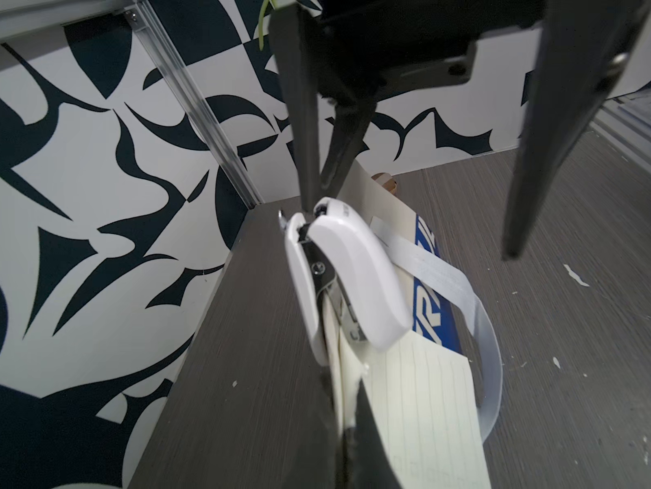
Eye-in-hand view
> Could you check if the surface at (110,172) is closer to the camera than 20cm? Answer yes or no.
no
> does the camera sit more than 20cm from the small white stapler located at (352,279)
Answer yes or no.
no
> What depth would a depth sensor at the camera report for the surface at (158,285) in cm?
45.1
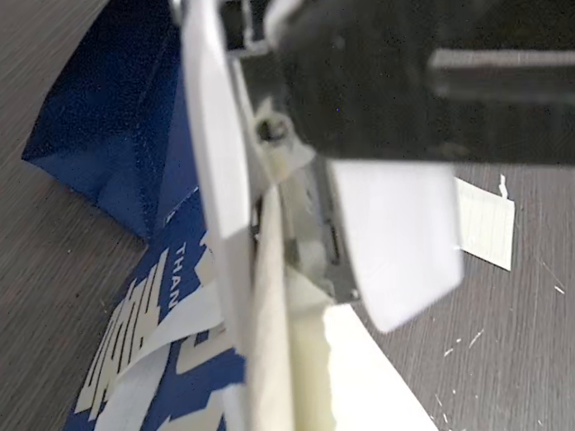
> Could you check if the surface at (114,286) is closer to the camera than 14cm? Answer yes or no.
no
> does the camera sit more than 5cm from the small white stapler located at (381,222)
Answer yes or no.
yes
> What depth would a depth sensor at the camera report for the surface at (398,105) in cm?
6.4
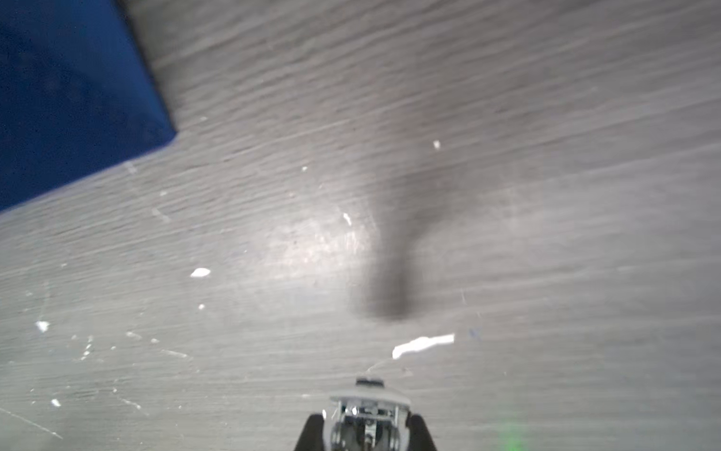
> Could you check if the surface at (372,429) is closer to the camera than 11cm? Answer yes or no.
yes
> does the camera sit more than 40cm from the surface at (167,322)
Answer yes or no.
no
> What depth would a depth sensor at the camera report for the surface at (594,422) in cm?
15.5
